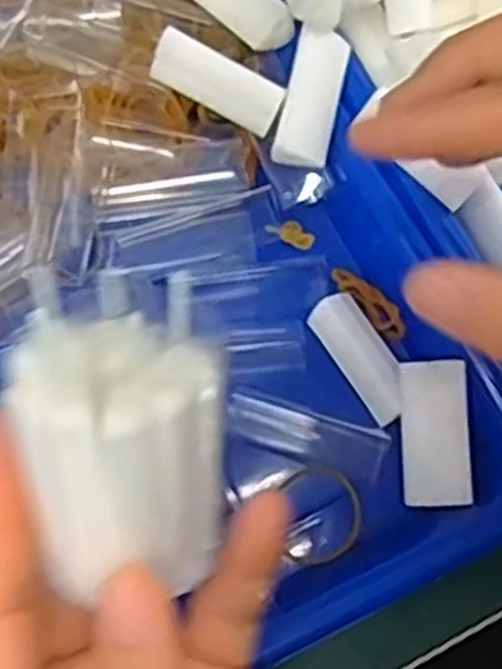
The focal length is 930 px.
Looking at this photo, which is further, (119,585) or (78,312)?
(78,312)

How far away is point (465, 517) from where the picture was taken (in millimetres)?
292

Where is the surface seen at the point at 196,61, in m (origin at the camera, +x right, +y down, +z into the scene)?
(-0.018, -0.091, 0.306)

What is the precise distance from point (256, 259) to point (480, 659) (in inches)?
7.12

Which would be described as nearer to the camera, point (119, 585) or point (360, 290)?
point (119, 585)

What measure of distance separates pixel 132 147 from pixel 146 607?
0.607 ft

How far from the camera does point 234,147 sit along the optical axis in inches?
13.08

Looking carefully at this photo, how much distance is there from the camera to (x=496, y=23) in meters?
0.219

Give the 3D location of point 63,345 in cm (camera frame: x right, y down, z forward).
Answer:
(-4.0, 0.2, 19.9)

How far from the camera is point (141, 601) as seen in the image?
0.190 m

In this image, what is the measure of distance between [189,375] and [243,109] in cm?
14.9

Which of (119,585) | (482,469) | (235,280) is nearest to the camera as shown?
(119,585)

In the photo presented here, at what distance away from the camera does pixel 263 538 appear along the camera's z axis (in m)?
0.216

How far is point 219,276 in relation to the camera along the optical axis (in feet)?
1.063

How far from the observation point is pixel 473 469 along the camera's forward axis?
29.1cm

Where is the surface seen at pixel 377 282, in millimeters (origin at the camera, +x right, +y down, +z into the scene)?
(44, -18, 323)

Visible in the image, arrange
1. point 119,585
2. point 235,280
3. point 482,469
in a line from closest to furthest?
point 119,585 → point 482,469 → point 235,280

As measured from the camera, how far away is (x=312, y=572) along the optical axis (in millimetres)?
304

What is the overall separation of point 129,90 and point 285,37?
0.060m

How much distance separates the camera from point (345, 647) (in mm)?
318

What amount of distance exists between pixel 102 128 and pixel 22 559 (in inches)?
6.90
